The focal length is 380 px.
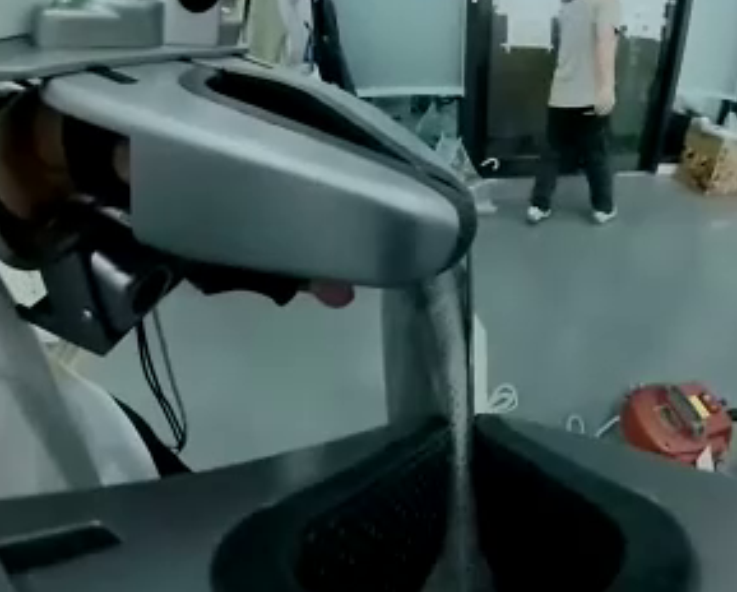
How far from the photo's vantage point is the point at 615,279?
1740 mm

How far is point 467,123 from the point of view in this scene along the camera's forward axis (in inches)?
97.31

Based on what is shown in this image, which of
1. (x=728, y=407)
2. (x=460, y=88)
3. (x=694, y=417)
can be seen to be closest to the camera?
(x=694, y=417)

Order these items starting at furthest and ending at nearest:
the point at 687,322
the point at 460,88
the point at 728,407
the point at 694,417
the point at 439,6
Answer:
the point at 460,88
the point at 439,6
the point at 687,322
the point at 728,407
the point at 694,417

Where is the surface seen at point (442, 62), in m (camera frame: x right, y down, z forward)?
(0.449, -1.572, 2.272)

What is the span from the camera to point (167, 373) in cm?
162.5

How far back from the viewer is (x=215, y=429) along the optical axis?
142.2 cm

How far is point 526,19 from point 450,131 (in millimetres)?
971

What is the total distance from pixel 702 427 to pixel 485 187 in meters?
2.272

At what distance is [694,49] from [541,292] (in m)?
2.603

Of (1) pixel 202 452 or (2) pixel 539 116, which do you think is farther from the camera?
(2) pixel 539 116

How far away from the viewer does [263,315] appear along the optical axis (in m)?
1.861

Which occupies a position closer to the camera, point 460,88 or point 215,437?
point 215,437

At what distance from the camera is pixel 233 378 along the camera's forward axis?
1.598m

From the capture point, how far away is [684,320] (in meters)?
1.460

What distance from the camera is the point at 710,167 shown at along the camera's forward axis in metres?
2.188

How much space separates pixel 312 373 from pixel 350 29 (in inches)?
81.93

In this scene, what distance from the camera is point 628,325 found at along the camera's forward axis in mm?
1508

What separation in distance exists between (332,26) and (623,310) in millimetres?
2065

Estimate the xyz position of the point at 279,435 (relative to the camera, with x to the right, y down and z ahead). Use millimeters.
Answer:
(-320, 488, 1383)

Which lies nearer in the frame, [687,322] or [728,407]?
[728,407]

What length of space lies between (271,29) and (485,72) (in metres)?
1.506

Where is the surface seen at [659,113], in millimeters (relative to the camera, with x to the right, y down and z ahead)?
(2338, -1448, 2327)
